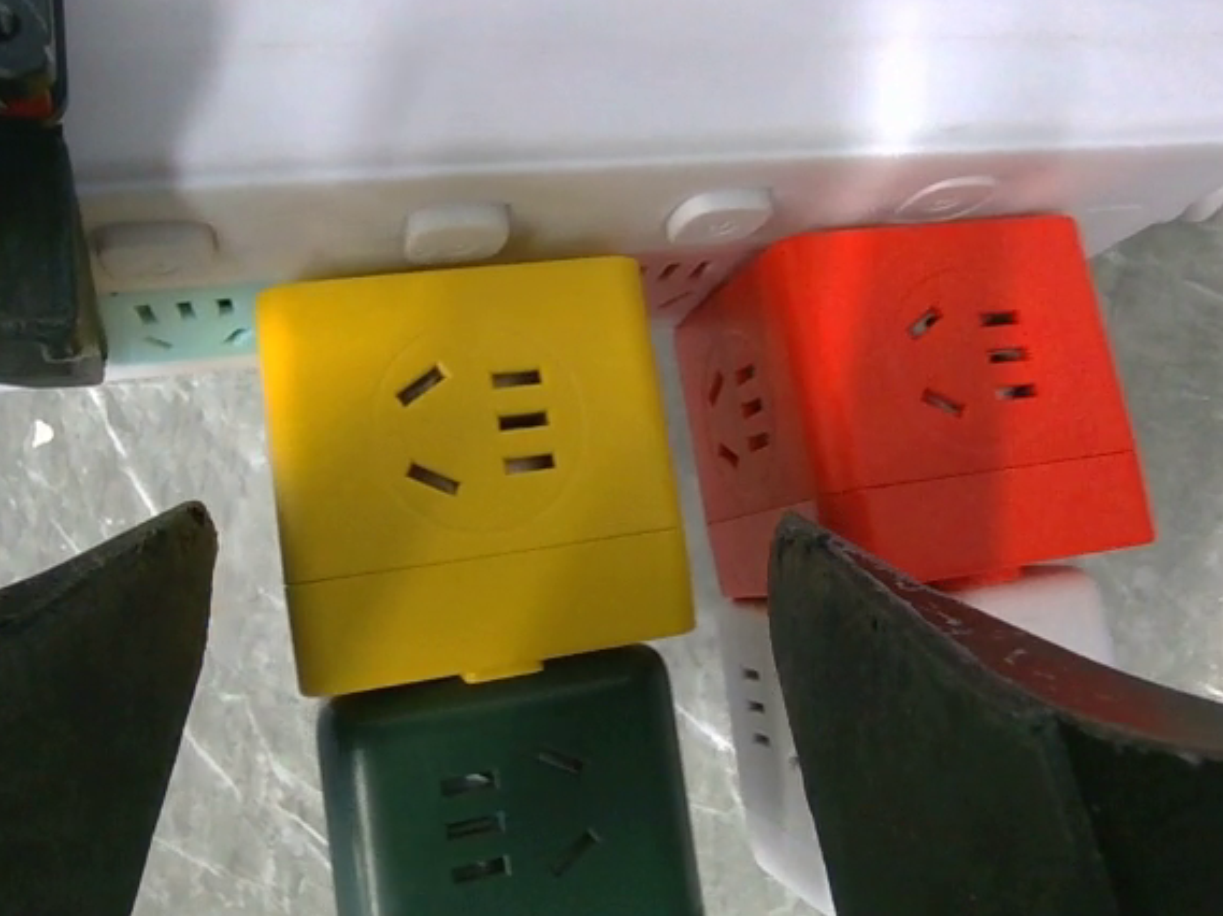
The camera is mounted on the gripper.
the white power strip at (1045, 600) / the yellow cube at (471, 454) distance = 99 mm
the yellow cube at (471, 454) - width = 56 mm
the yellow cube at (471, 454) camera depth = 132 mm
farthest of the green cube at (501, 783) and the white power strip at (1045, 600) = The white power strip
